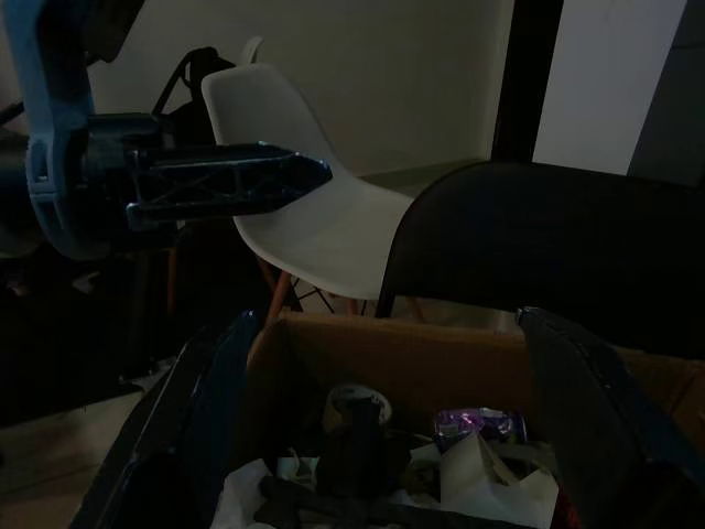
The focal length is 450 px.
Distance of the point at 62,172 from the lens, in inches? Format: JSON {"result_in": 6.0}
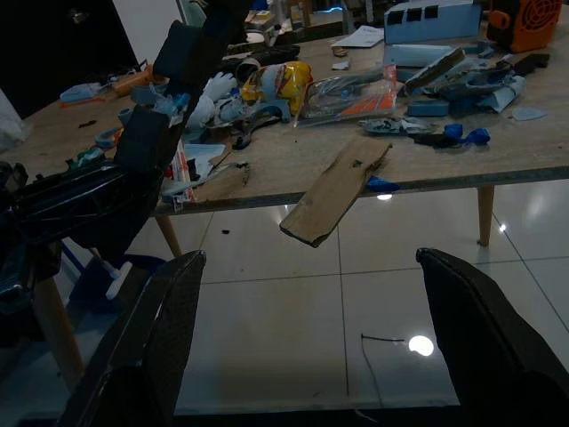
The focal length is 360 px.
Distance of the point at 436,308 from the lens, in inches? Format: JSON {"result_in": 3.9}
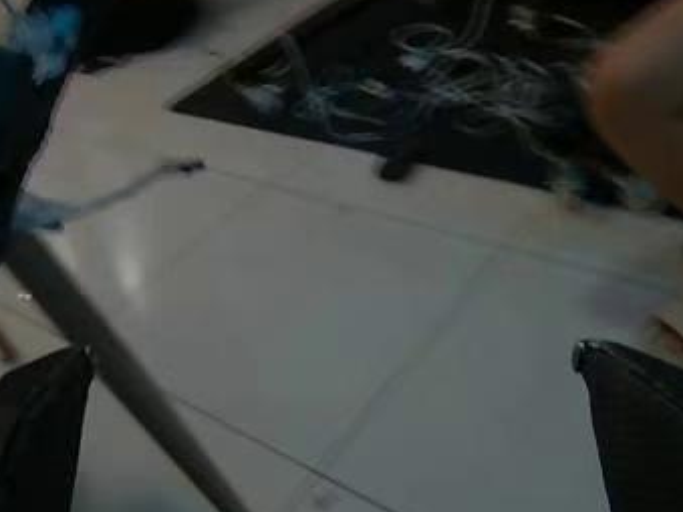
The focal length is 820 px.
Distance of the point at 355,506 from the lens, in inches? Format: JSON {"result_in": 39.8}
